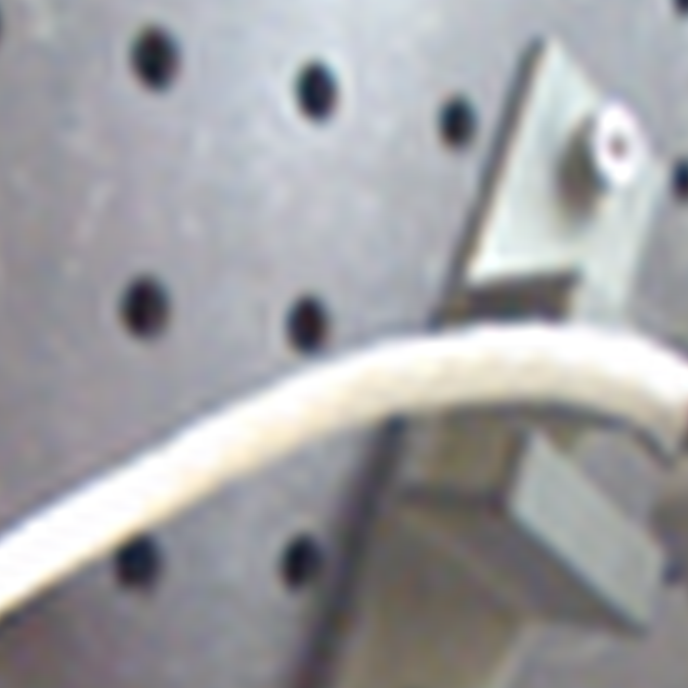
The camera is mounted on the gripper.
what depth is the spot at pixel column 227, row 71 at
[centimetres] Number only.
18.0
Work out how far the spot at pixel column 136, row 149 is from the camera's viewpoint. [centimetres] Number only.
17.3
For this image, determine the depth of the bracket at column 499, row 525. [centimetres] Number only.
17.6
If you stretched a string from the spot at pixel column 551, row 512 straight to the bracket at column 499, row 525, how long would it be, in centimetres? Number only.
0.7
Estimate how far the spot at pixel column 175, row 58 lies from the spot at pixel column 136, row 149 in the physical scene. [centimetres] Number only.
1.2
